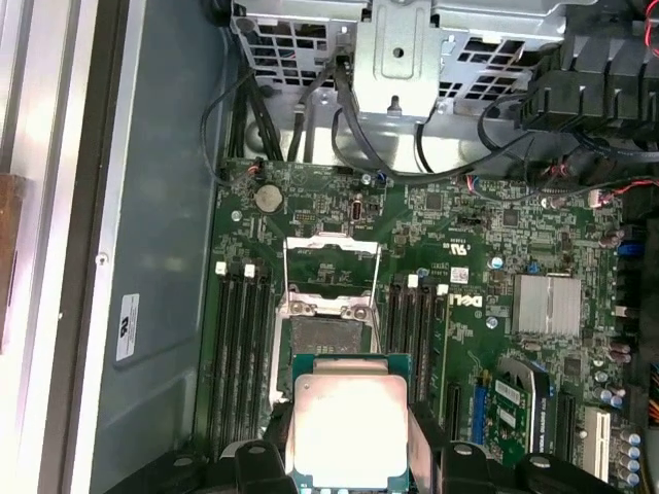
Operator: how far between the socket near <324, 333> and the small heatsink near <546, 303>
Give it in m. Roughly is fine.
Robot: approximately 0.16 m
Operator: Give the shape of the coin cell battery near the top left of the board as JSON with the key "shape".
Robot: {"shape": "round"}
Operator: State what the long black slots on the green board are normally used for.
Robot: Holding memory modules
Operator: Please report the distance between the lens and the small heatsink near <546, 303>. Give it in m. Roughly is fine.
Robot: approximately 0.29 m
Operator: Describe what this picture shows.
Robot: A gripper holds a square metal-topped chip above a green circuit board inside an open computer case with cables and metal brackets.
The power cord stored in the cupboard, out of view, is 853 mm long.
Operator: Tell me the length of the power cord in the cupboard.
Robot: The power cord in the cupboard is 853 mm long.
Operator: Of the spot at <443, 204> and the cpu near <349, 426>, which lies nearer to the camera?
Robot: the cpu near <349, 426>
